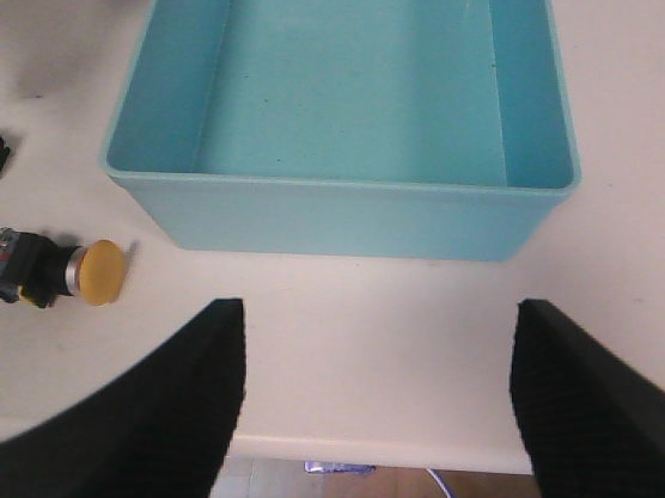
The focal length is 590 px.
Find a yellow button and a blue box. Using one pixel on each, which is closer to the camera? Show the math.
Yellow button: at (102, 266), depth ≈ 34.5 cm
Blue box: at (343, 88), depth ≈ 44.2 cm
Compare the depths: 34.5 < 44.2
Closer to the camera: yellow button
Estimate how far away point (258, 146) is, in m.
0.415
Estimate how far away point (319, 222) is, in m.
0.331
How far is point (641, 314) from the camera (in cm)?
37.1
